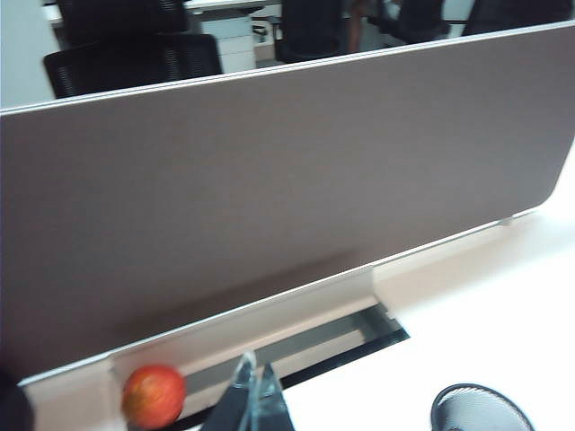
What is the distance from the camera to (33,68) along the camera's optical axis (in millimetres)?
1794

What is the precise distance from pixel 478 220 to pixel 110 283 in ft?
1.912

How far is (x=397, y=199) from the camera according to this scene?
23.28 inches

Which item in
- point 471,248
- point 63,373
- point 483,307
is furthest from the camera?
point 471,248

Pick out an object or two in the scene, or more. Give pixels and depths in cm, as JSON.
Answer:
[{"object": "orange ball", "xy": [154, 395], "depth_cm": 45.5}]

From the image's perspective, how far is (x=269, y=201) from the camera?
0.497 metres

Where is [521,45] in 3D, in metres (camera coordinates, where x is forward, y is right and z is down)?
(0.526, 0.291, -0.221)

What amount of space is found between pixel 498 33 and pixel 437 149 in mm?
157

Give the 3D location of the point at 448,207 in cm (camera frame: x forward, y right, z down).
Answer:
(65.2, 24.5, -1.4)

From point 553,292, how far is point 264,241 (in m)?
0.451

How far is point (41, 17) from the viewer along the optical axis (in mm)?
1755

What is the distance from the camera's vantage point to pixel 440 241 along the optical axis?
2.378 feet

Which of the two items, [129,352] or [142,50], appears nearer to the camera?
[129,352]

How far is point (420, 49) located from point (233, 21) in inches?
144.14

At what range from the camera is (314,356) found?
0.541m

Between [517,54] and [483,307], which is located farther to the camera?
[483,307]

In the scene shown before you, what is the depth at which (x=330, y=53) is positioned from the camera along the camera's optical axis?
324.5cm

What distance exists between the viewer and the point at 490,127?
0.586 metres
